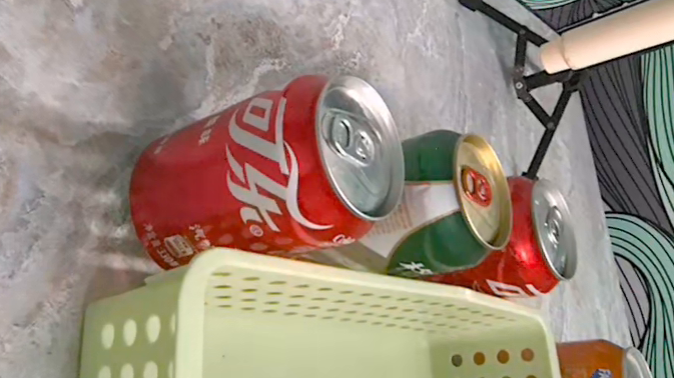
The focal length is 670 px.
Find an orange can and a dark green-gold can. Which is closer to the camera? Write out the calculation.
Orange can: pixel (602, 369), depth ≈ 40.4 cm
Dark green-gold can: pixel (449, 223), depth ≈ 31.1 cm
Depths: 31.1 < 40.4
Closer: dark green-gold can
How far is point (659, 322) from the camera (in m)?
0.809
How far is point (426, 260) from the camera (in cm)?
32.4
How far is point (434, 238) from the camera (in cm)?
31.5
